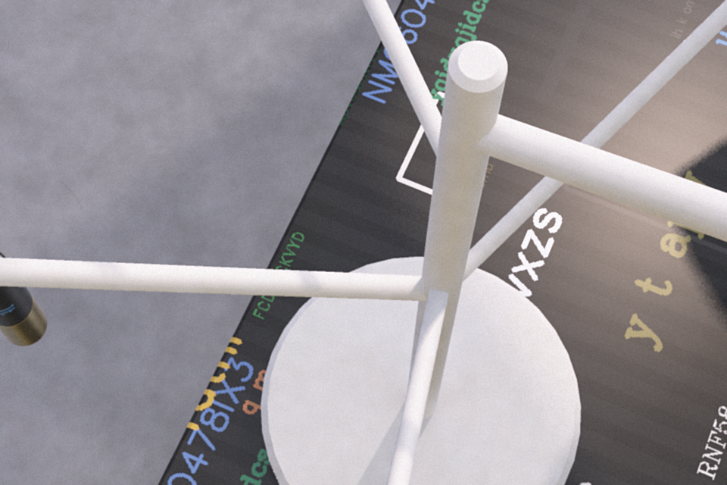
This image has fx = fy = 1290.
1. The battery at 20,316 vs pixel 426,211, which is nearer the lens?
the battery at 20,316
2. What's the depth of pixel 152,184 in this frame? Use cm.
146.5 cm
3. Could you estimate how far pixel 331,454 is from the camera? Use cm.
53.1 cm
4. what is distance of pixel 212,297 to the camera
Use cm.
141.4 cm
5. camera-to-pixel 261,259 minus camera-to-pixel 473,208? Use cm.
109.1 cm
6. How far from pixel 473,208 is the battery at 20,316? Use cm.
14.8 cm
